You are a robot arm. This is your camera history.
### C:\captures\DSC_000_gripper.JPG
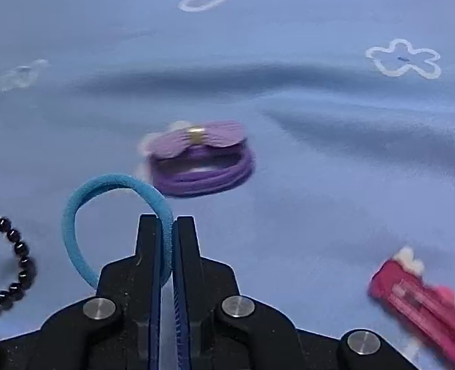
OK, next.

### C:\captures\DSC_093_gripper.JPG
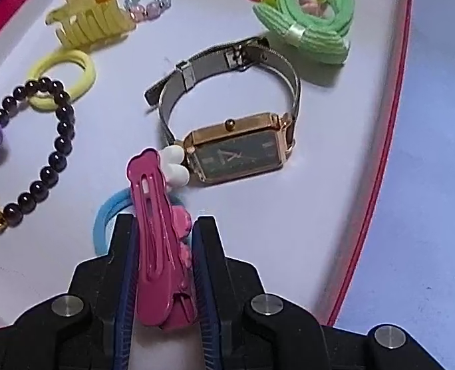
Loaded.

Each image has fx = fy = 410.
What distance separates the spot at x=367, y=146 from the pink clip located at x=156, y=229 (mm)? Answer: 80 mm or so.
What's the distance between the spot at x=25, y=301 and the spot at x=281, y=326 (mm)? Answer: Estimated: 109 mm.
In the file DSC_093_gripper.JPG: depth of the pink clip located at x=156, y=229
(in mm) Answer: It's about 123 mm away.
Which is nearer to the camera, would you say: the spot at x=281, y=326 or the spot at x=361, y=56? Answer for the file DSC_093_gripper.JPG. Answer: It looks like the spot at x=281, y=326 is nearer.
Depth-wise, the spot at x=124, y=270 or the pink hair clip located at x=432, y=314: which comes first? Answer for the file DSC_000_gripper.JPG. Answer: It's the spot at x=124, y=270.
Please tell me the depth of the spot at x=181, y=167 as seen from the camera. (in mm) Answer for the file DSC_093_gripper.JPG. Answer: About 144 mm from the camera.
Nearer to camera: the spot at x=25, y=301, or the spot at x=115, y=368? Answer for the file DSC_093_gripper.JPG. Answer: Pretty sure it's the spot at x=115, y=368.
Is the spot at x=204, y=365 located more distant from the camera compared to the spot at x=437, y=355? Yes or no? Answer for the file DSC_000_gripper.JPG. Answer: no
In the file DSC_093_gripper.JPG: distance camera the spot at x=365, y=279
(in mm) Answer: Looks like 125 mm.
